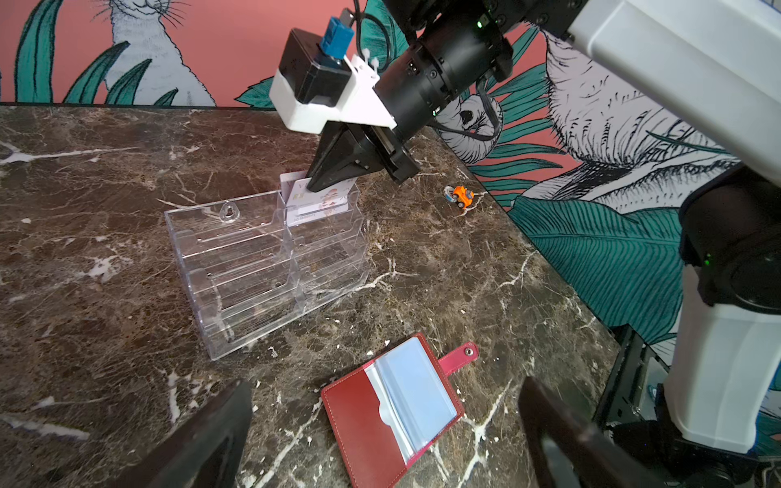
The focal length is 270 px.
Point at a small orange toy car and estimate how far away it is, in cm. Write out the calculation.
Location: (459, 195)
Opposite edges: (446, 187), (471, 203)
Size in the image = √((471 - 446)² + (203 - 187)²) = 30 px
Real size ≈ 6.6 cm
Depth = focal length · real size / size in the image = 270 · 6.6 / 30 = 59.4 cm
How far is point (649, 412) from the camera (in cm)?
47.7
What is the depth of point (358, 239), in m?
0.428
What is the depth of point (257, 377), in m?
0.278
